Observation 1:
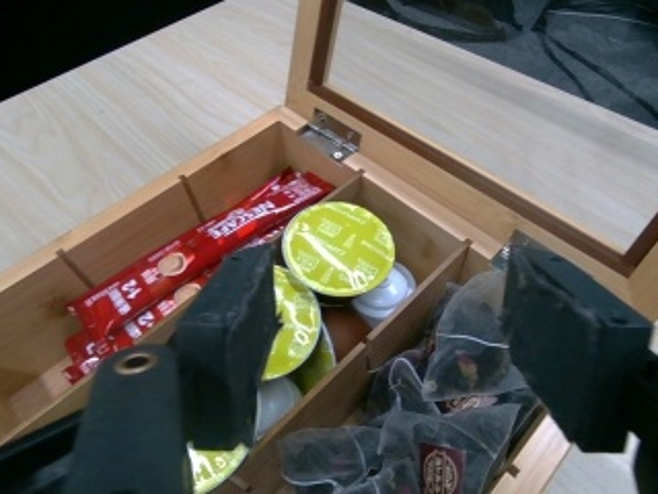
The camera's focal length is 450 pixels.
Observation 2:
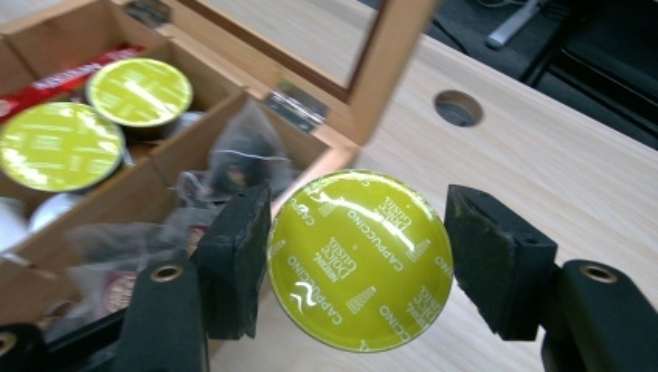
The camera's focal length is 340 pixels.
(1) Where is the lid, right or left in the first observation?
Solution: Right
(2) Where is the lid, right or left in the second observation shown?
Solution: Left
